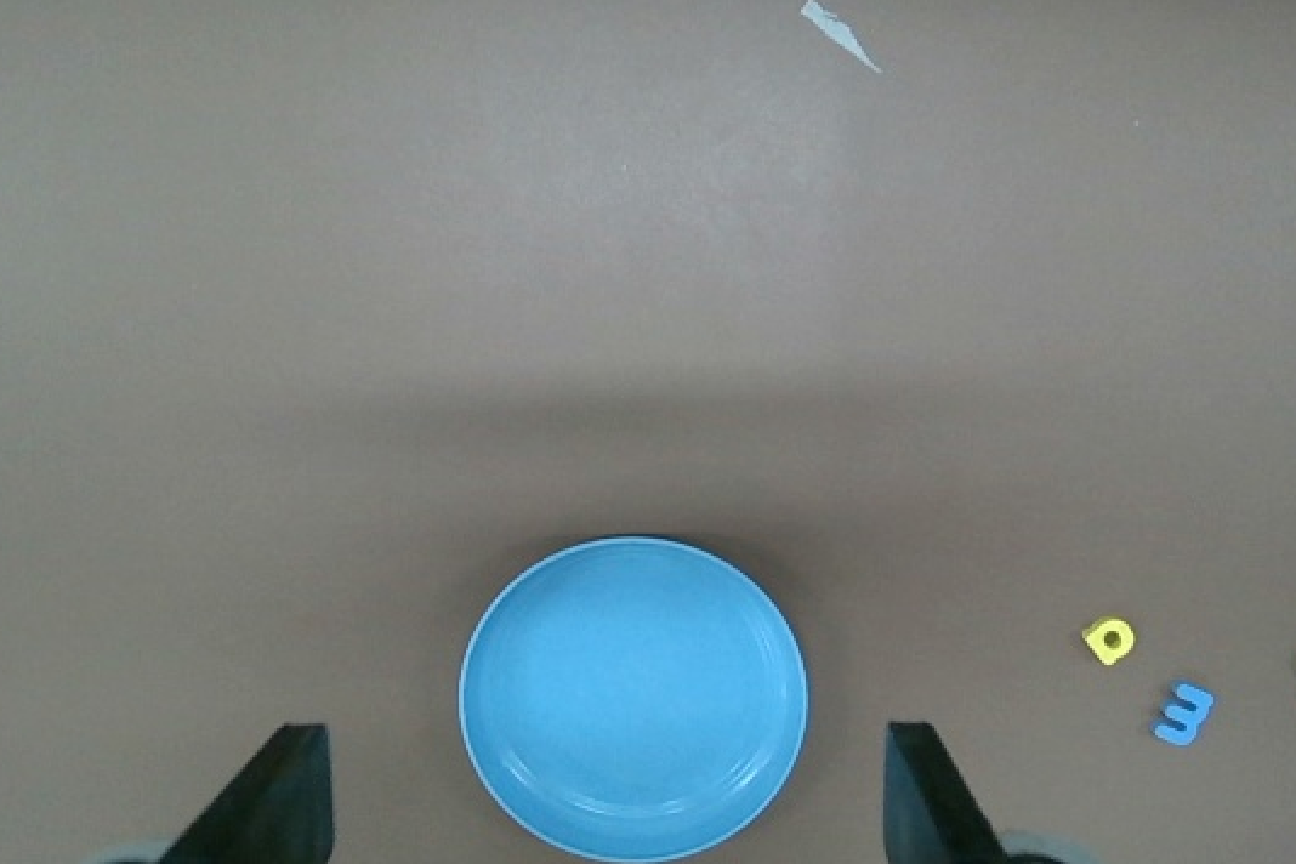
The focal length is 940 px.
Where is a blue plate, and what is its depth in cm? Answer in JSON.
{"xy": [632, 692], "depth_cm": 55.2}
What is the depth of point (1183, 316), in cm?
53.0
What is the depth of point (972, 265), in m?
0.526
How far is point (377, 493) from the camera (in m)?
0.542
